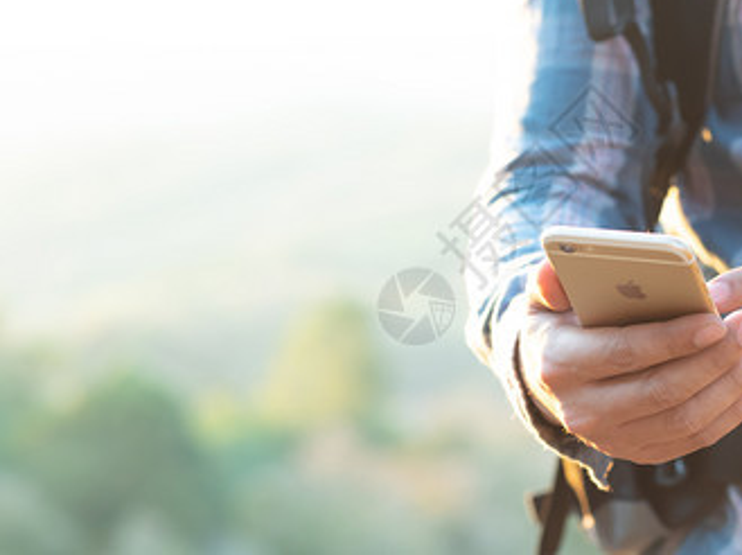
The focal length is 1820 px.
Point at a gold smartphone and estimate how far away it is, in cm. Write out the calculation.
Pixel: (625, 276)
Endpoints: (546, 253), (711, 298)
Apparent size = sqrt((711 - 546)**2 + (298 - 253)**2) = 171 px
Real size ~ 7.4 cm
Distance from the camera = focal length * real size / apparent size = 1820 * 7.4 / 171 = 78.8 cm
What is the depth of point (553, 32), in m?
0.995
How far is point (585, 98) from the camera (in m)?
0.985
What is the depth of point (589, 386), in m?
0.844
